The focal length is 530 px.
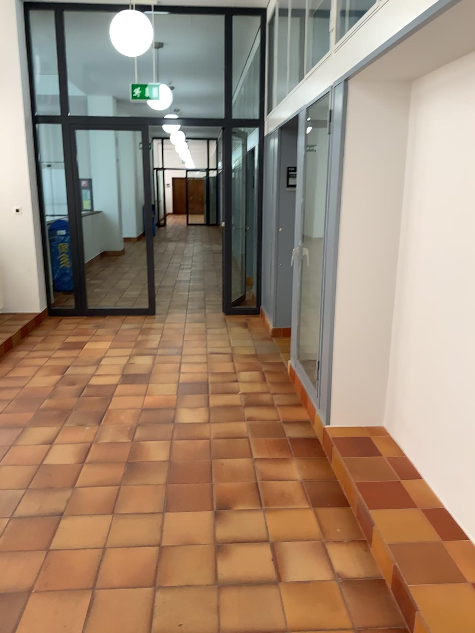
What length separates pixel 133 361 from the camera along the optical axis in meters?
4.79

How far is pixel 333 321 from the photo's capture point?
3193 mm

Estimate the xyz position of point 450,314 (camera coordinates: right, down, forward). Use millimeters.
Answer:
(982, 21, 2414)

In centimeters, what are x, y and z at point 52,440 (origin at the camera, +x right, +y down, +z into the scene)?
(-118, 83, 335)

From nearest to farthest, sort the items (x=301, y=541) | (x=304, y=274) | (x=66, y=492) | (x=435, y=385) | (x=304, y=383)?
(x=301, y=541), (x=435, y=385), (x=66, y=492), (x=304, y=274), (x=304, y=383)

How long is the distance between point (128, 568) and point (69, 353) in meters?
3.06

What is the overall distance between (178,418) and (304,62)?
2941 millimetres

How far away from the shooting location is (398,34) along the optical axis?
203 centimetres

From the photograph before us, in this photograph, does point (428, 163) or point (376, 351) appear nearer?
point (428, 163)

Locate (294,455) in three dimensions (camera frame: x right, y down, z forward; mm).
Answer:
(353, 886, 3199)

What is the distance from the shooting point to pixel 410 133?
290cm

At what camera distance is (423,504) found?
98.7 inches

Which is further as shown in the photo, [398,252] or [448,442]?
[398,252]

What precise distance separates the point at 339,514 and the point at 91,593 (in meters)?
1.21

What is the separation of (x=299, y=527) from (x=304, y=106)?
2578 mm

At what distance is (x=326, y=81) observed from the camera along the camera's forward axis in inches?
119

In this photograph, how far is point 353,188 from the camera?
3045mm

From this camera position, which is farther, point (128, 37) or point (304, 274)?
point (128, 37)

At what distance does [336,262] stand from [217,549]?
1.71 metres

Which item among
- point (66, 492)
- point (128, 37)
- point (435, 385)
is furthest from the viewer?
point (128, 37)

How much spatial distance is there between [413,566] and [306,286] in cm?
199

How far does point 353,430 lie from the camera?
333 centimetres

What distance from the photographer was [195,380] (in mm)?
4363
